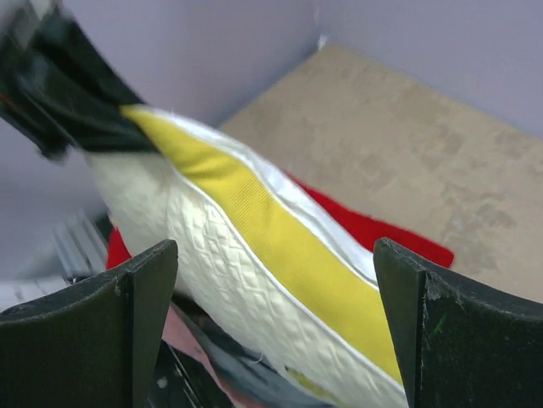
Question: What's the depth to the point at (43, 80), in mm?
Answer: Around 198 mm

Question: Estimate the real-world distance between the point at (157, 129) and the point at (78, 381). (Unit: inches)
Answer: Around 7.9 in

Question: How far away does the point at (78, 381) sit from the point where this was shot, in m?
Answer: Around 0.076 m

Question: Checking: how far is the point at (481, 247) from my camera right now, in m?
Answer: Around 0.535 m

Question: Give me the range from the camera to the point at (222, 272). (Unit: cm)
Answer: Around 24.0 cm

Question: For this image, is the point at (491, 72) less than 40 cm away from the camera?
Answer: No

